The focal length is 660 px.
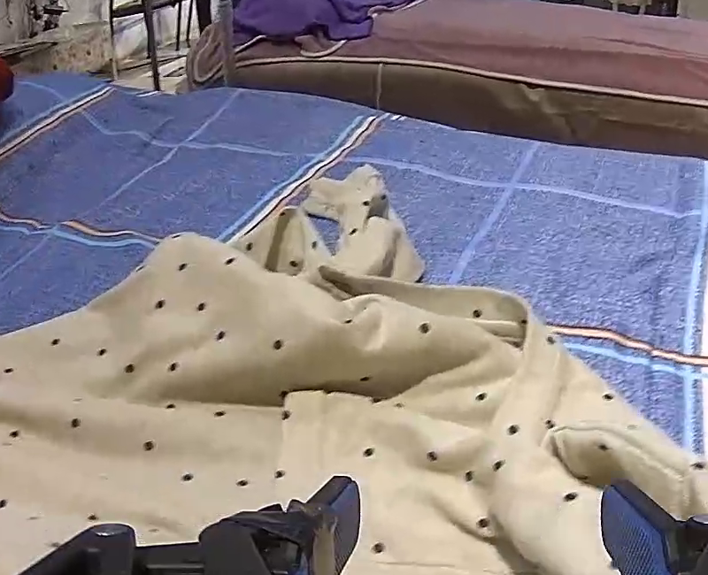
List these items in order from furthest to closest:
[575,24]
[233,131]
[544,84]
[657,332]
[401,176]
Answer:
1. [575,24]
2. [544,84]
3. [233,131]
4. [401,176]
5. [657,332]

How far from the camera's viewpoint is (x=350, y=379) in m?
0.300

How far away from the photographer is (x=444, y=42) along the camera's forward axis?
3.199 ft

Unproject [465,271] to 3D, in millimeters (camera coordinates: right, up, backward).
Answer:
(68, 10, -404)

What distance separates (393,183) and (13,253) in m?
0.302

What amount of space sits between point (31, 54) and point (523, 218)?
3.184 meters

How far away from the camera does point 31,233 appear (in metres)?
0.489

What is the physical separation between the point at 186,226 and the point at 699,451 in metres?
0.368

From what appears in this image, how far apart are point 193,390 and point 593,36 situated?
37.15 inches

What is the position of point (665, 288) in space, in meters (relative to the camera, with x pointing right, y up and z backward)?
(0.190, 0.001, -0.373)

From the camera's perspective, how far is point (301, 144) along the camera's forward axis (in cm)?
57.6

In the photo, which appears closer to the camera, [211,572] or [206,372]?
[211,572]

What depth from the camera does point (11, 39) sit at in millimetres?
2994

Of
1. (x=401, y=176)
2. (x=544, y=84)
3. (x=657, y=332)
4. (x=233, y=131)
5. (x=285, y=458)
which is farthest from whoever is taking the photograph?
(x=544, y=84)

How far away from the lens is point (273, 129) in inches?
23.67

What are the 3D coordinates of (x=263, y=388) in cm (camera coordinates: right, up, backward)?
(-4.3, -4.6, -30.5)

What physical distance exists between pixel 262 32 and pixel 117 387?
0.870 meters

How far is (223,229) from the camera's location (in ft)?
1.521

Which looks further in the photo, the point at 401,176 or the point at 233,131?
the point at 233,131

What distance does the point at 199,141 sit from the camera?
23.63 inches

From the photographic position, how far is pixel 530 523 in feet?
0.711

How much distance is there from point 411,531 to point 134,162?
0.454 meters

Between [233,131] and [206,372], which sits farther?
[233,131]
